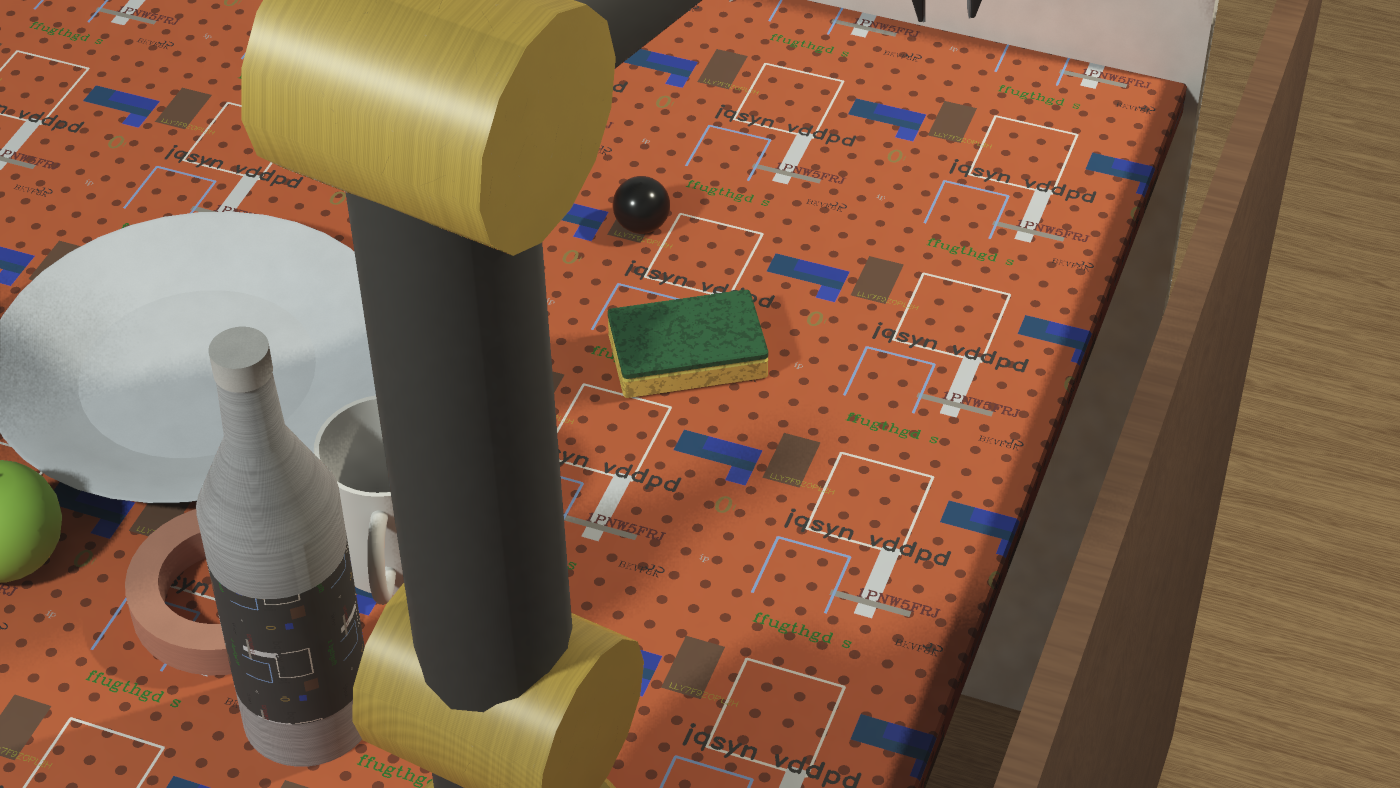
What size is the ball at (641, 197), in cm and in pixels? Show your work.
True span ~ 3.9 cm
Endpoints: (641, 176), (641, 233)
Apparent span = 233 - 176 = 57 px
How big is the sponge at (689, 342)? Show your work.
True span ~ 9.8 cm
Endpoints: (613, 354), (762, 332)
Apparent span = sqrt((762 - 613)**2 + (354 - 332)**2) = 151 px
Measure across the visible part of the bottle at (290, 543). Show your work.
True span ~ 7.4 cm
Endpoints: (206, 557), (346, 534)
Apparent span = sqrt((346 - 206)**2 + (557 - 534)**2) = 142 px
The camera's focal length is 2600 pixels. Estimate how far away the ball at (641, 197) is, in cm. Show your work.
Depth = focal length * true span / apparent span = 2600 * 3.9 / 57 = 177.9 cm
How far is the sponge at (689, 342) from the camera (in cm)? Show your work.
Depth = focal length * true span / apparent span = 2600 * 9.8 / 151 = 168.7 cm
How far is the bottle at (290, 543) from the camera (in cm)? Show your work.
Depth = focal length * true span / apparent span = 2600 * 7.4 / 142 = 135.5 cm
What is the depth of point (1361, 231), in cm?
296.0
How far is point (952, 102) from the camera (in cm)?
189.9
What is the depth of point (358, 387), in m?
1.68
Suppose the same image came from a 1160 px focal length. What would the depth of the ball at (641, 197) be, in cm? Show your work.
Depth = focal length * true span / apparent span = 1160 * 3.9 / 57 = 79.4 cm
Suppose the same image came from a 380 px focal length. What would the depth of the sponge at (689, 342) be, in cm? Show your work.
Depth = focal length * true span / apparent span = 380 * 9.8 / 151 = 24.7 cm
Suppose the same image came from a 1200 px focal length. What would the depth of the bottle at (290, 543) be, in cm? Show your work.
Depth = focal length * true span / apparent span = 1200 * 7.4 / 142 = 62.5 cm
